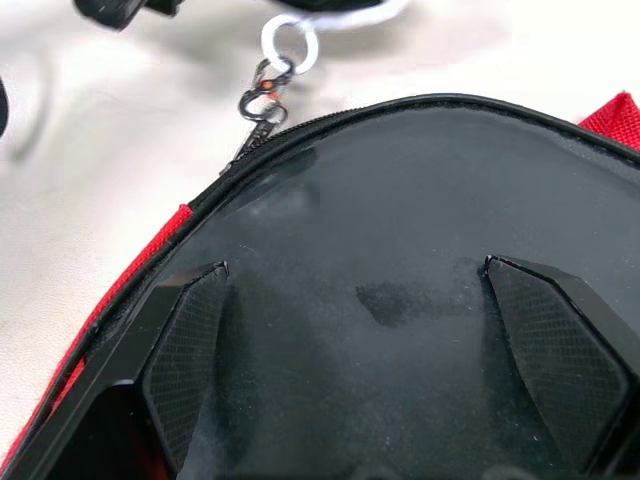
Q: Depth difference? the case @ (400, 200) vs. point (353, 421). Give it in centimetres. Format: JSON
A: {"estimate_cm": 2.6}
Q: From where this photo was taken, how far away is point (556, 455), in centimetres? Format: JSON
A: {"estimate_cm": 8.3}
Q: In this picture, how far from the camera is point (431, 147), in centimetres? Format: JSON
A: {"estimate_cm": 12.0}
